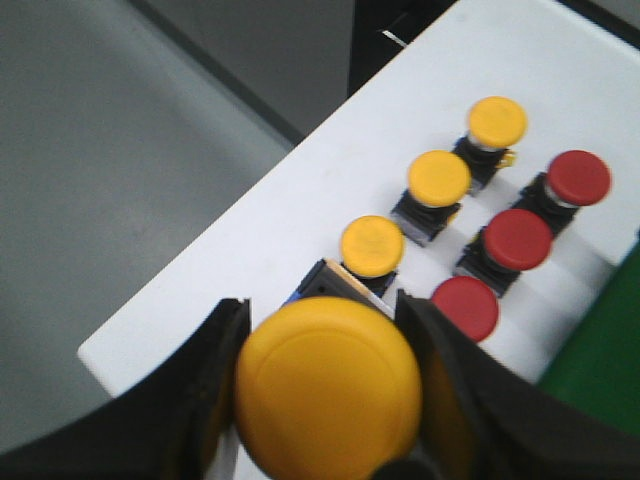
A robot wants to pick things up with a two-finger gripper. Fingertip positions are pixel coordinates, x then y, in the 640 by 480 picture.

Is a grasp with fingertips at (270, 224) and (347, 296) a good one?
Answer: No

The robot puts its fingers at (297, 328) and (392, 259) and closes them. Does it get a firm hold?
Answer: No

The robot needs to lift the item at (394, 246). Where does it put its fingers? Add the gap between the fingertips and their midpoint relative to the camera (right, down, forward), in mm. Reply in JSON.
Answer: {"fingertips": [[323, 249], [415, 271]], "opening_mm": 60, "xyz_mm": [31, 27, 314]}

